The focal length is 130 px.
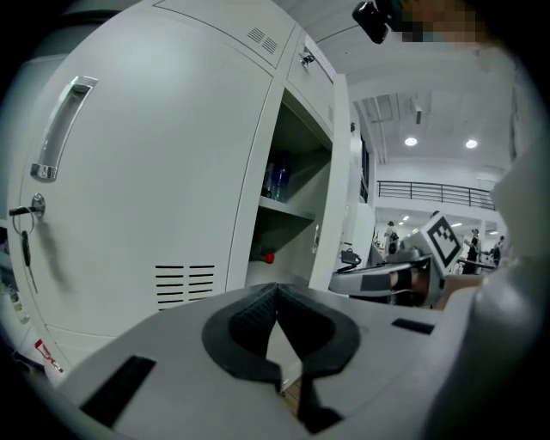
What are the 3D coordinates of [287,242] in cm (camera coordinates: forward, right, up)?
(46.8, 4.7, -8.8)

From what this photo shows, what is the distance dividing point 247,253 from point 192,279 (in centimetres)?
7.8

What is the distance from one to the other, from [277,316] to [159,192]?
0.511 feet

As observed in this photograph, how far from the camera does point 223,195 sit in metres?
0.14

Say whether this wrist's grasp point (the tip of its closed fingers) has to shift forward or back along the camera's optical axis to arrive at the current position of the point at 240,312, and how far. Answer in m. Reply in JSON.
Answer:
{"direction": "back", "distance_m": 0.052}

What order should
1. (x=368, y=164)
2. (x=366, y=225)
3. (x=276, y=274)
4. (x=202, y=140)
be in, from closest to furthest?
(x=202, y=140), (x=276, y=274), (x=366, y=225), (x=368, y=164)

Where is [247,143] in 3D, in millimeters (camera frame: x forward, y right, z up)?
(155, -35, 99)

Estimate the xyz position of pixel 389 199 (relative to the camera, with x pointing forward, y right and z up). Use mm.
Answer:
(4957, 5474, 910)

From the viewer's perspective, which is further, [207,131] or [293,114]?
[293,114]

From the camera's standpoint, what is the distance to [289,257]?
0.46 metres

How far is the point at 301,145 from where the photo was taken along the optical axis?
40.7 centimetres

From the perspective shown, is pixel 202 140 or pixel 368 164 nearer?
pixel 202 140

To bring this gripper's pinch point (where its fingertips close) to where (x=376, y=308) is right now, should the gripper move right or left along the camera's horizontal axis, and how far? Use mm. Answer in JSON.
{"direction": "right", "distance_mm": 48}

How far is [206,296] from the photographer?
0.458 feet

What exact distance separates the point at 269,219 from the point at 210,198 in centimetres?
42.3

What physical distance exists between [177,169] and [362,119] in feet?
18.46

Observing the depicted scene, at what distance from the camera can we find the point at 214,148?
128mm

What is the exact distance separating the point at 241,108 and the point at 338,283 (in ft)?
0.85

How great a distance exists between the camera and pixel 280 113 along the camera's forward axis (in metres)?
0.27

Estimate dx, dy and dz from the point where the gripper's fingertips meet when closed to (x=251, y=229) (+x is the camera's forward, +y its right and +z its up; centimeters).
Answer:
(6.7, -4.0, 3.8)

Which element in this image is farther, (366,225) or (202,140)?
(366,225)

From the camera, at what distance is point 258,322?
71 mm

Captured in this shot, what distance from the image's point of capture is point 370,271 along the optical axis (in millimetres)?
128

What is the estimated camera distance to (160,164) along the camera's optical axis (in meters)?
0.09

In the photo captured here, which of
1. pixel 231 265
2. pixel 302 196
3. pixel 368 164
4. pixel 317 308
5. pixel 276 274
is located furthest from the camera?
pixel 368 164

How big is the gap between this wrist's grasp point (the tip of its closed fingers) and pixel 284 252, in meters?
0.37

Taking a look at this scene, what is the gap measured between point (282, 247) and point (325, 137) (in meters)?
0.39
